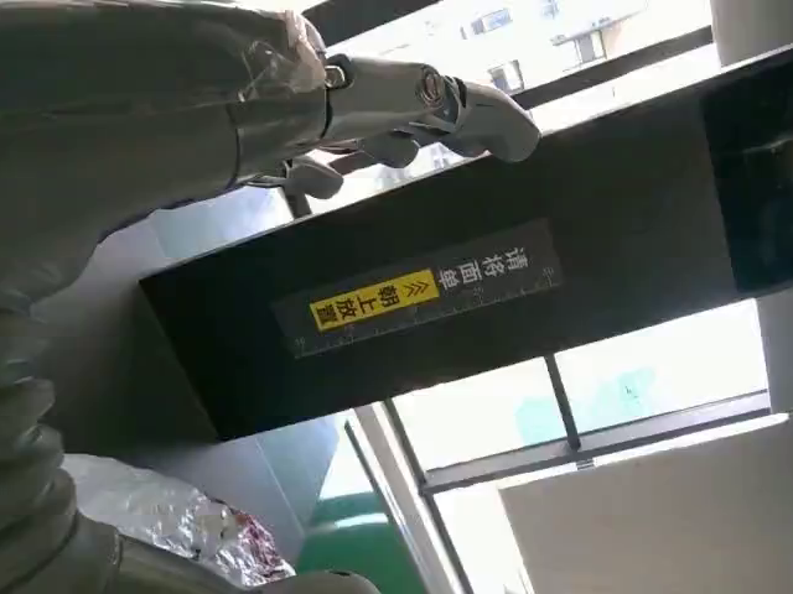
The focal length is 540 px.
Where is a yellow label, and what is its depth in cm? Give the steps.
Location: (409, 290)
Edges: (314, 318), (435, 282)
Apparent span = √((435 - 314)² + (318 - 282)²) = 126 px
Actual span ≈ 8.7 cm
Distance = focal length · actual span / apparent span = 540 · 8.7 / 126 = 37.3 cm
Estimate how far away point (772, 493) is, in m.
2.259
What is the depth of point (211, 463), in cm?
39.1
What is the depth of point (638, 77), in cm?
200.9
